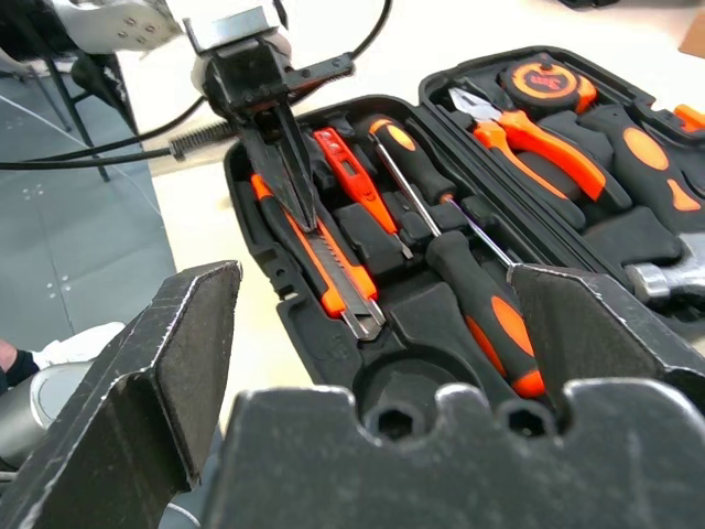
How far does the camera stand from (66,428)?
53 millimetres

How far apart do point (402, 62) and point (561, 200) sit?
0.224 metres

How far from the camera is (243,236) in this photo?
9.53 inches

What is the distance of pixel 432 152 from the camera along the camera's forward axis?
285 millimetres

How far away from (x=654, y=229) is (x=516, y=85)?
5.84 inches

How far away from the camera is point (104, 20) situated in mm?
276

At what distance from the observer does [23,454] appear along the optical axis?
0.336 m

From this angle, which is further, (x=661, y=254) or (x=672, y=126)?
(x=672, y=126)

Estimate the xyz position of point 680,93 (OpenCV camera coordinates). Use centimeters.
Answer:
(26.6, -13.4, 34.4)

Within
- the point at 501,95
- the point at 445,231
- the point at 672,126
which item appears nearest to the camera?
the point at 445,231

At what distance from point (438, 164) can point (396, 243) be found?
71mm

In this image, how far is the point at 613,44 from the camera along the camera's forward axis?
39.6 centimetres

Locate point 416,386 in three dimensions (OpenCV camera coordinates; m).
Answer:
(0.032, 0.056, 0.195)

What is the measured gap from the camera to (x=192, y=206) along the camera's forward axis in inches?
11.89

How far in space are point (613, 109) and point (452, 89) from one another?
0.365ft

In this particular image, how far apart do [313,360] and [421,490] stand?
0.161m

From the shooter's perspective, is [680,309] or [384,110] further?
[384,110]

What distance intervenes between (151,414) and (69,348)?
120.0 cm

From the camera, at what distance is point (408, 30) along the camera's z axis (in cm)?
43.8

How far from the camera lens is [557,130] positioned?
28.9 cm

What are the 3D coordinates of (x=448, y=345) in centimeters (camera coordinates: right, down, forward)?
(4.7, 3.9, 20.0)

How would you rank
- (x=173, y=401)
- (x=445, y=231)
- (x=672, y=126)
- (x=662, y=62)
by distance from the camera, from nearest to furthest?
(x=173, y=401) → (x=445, y=231) → (x=672, y=126) → (x=662, y=62)
